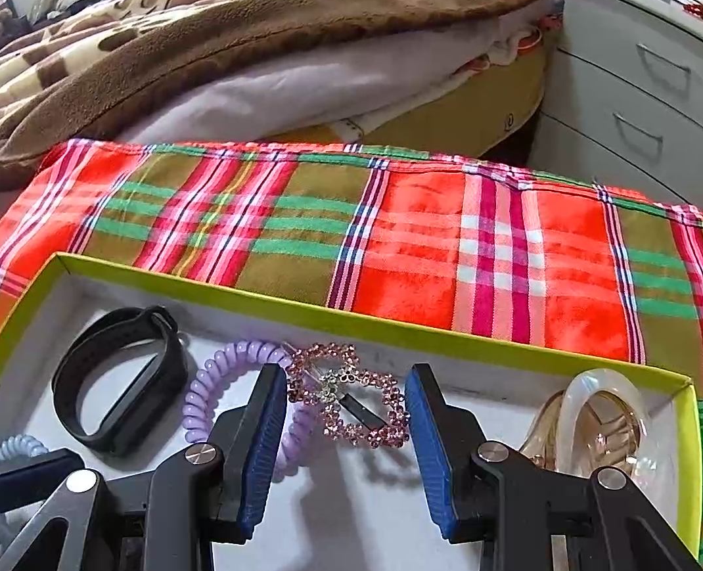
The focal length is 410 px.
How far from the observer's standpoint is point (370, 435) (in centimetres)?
12.5

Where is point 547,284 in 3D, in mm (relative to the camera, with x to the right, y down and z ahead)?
(88, 0, 166)

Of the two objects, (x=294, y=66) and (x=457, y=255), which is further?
(x=294, y=66)

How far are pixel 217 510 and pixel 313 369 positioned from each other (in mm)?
77

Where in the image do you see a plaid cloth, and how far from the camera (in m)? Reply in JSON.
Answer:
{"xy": [412, 235], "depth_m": 0.184}

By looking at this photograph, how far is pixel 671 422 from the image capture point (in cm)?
10.9

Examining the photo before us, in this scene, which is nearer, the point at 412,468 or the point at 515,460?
the point at 515,460

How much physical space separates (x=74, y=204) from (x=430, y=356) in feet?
0.764

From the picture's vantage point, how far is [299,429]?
0.437 feet

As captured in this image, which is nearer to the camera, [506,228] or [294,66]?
[506,228]

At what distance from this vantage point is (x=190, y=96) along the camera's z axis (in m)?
0.352

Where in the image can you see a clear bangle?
(606, 419)

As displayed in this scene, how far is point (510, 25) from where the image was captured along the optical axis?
1.741ft

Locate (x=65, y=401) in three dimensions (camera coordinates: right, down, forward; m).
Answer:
(-0.120, 0.050, 0.135)

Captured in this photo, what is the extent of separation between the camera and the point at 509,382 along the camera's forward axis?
13.1 cm

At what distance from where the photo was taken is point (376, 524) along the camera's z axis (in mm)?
116

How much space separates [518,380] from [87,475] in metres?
0.130

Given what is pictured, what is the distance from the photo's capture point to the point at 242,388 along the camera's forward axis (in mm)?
146

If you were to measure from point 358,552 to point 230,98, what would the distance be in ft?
1.289
